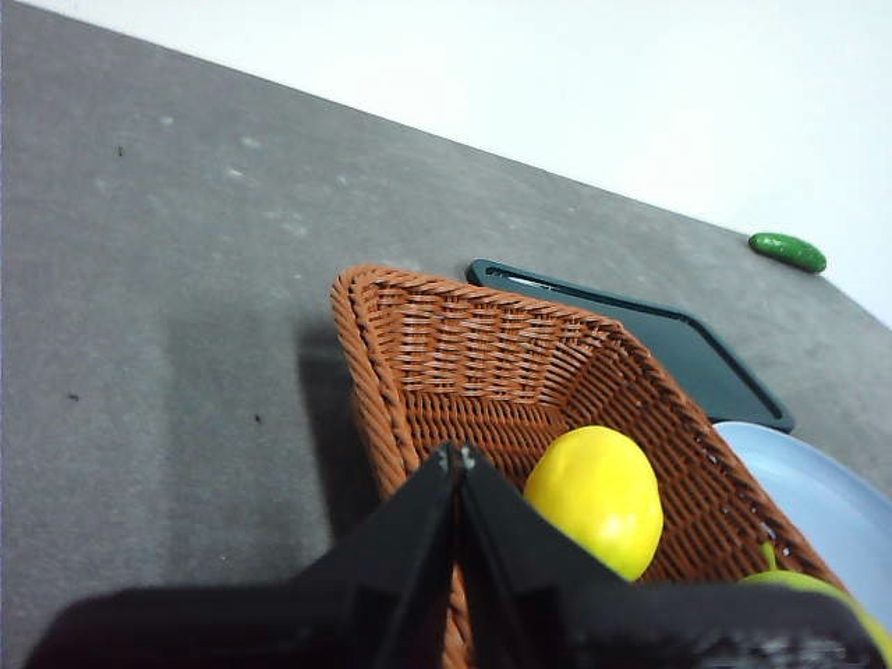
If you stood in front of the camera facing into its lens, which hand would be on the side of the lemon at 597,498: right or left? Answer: Left.
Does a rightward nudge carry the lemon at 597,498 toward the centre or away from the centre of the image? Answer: Away from the centre.
